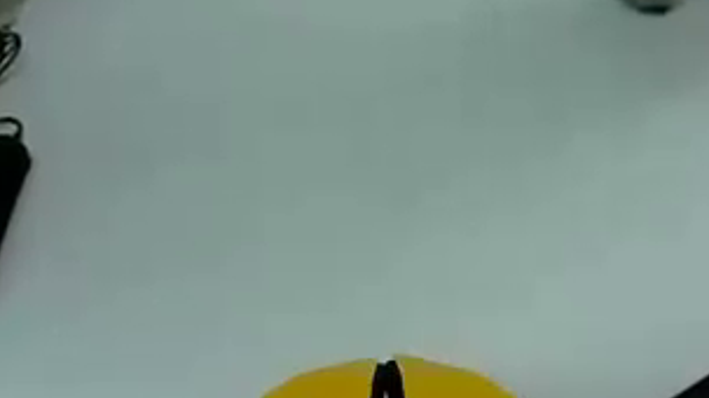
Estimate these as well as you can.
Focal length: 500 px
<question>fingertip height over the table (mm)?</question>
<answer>34 mm</answer>
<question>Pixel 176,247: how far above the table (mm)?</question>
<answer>0 mm</answer>
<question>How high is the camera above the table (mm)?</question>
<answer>161 mm</answer>
